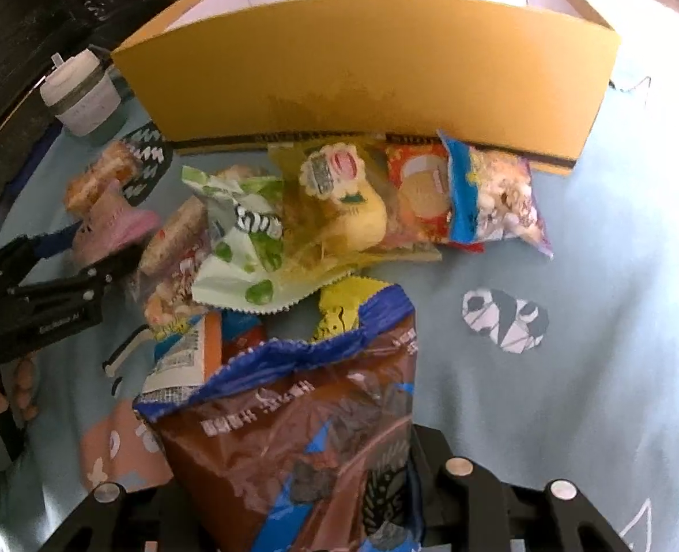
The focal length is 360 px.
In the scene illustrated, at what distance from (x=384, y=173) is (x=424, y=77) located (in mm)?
63

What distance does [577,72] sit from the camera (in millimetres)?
134

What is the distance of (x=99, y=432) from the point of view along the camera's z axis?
176 millimetres

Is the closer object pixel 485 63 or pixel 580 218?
pixel 485 63

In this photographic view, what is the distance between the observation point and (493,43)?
14.0 centimetres

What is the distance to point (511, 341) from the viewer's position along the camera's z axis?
0.165m

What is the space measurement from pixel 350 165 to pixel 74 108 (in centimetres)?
35.1

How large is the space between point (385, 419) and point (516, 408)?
11.6 cm

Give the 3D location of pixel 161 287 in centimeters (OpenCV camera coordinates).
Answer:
(-11.0, 0.5, 19.9)

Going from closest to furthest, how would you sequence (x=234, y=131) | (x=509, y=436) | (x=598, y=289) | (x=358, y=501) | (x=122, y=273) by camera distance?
(x=358, y=501), (x=509, y=436), (x=598, y=289), (x=122, y=273), (x=234, y=131)

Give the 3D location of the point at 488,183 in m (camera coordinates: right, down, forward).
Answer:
(0.081, -0.052, 0.177)

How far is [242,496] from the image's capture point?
0.051m

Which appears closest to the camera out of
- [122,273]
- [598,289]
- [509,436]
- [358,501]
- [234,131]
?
[358,501]

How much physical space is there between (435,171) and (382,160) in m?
0.033

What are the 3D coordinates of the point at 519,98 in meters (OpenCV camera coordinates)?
(0.102, -0.104, 0.166)

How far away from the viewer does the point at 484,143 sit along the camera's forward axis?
20.7 centimetres

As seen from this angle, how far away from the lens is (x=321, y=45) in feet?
0.551

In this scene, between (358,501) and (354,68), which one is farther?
(354,68)

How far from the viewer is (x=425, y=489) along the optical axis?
0.069 meters

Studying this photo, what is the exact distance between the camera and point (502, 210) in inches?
6.72

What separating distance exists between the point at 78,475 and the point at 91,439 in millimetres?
31

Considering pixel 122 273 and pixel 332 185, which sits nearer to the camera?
pixel 332 185

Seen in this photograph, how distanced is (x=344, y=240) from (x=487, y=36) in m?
0.132
